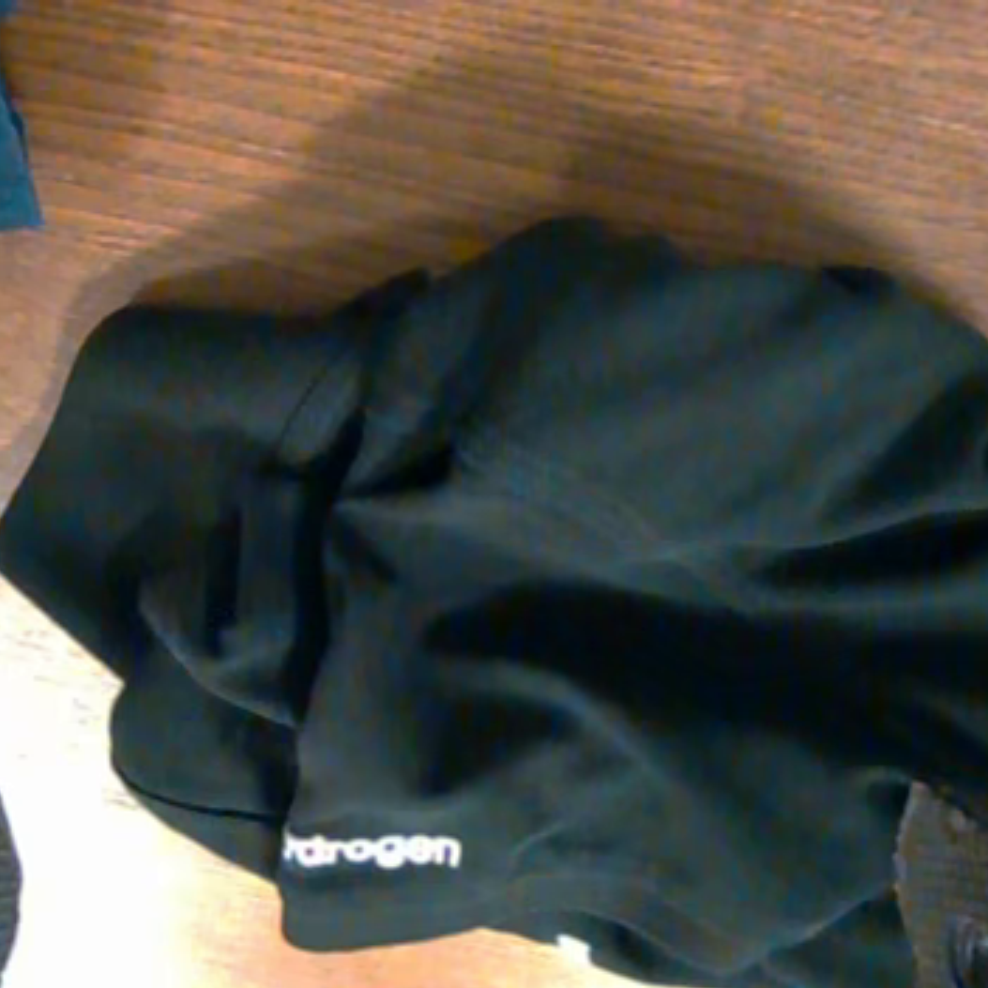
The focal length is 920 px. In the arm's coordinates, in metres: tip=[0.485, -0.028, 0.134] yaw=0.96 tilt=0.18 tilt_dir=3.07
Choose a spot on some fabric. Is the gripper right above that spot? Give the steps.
Fabric: at (584, 558)
Going straight down, the gripper lands at: (509, 518)
Gap right in the picture: about 0.016 m
Gap up in the picture: about -0.013 m
Picture right, in the arm's axes = (cos(yaw), sin(yaw)) = (cos(0.96), sin(0.96)) = (0.574, 0.819)
Picture up, in the arm's axes = (-sin(yaw), cos(yaw)) = (-0.819, 0.574)
Move = gap right * picture right + gap up * picture up = 0.016 * (0.574, 0.819) + (-0.013) * (-0.819, 0.574) = (0.020, 0.006) m
Goal = tip + move = (0.485, -0.028) + (0.020, 0.006) = (0.505, -0.022) m
Distance to move = sqrt(0.020^2 + 0.006^2) = 0.021 m
Lined up (within 0.02 m)? 0.021 >= 0.02, so no
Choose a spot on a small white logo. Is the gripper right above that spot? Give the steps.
Small white logo: at (395, 848)
Going straight down, the gripper lands at: (509, 518)
Gap right in the picture: about -0.024 m
Gap up in the picture: about -0.080 m
Picture right, in the arm's axes = (cos(yaw), sin(yaw)) = (cos(0.96), sin(0.96)) = (0.574, 0.819)
Picture up, in the arm's axes = (-sin(yaw), cos(yaw)) = (-0.819, 0.574)
Move = gap right * picture right + gap up * picture up = -0.024 * (0.574, 0.819) + (-0.080) * (-0.819, 0.574) = (0.052, -0.066) m
Goal = tip + move = (0.485, -0.028) + (0.052, -0.066) = (0.537, -0.094) m
Distance to move = sqrt(0.052^2 + (-0.066)^2) = 0.084 m
Lined up (within 0.02 m)? 0.084 >= 0.02, so no
